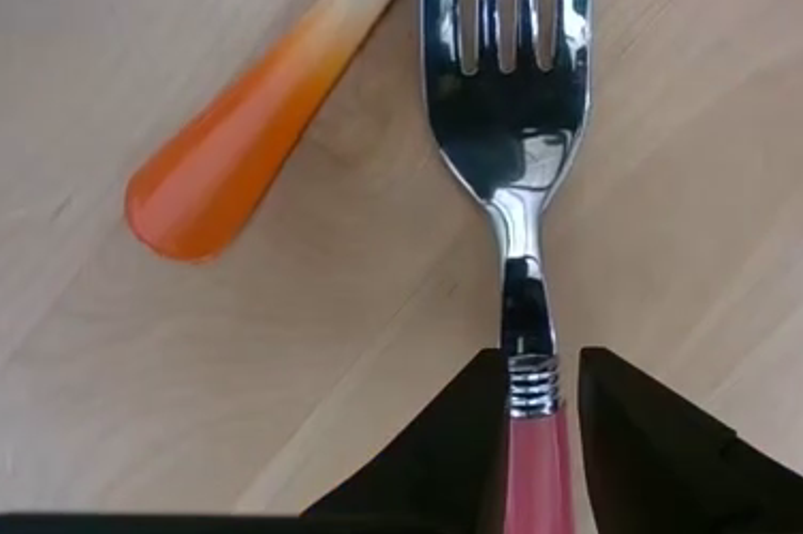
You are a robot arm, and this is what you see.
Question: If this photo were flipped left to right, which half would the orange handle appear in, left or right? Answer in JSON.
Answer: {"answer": "right"}

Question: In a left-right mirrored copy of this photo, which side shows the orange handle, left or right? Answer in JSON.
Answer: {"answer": "right"}

